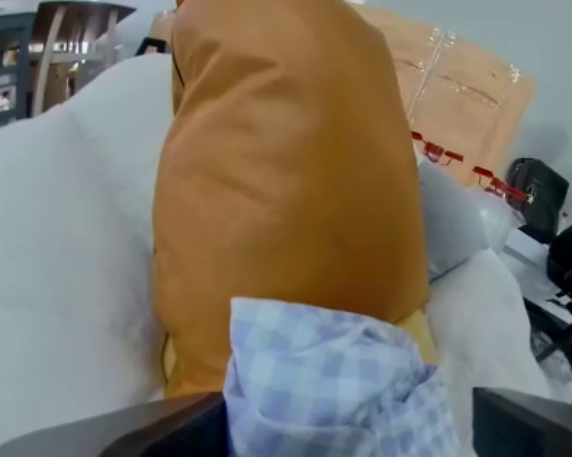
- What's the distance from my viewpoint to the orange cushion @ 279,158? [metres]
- The orange cushion @ 279,158 lies at roughly 0.156 metres from the camera.
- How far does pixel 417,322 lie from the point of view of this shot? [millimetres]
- The distance between the lens and pixel 417,322 is 283 millimetres.
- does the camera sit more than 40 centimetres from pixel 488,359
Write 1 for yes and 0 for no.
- 0
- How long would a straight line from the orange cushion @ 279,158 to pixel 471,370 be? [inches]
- Straight-line distance, the orange cushion @ 279,158 to pixel 471,370: 13.8 inches.
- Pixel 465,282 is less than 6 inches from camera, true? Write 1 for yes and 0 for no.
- 0
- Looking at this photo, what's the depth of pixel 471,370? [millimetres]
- Measured from the camera, pixel 471,370 is 186 millimetres away.
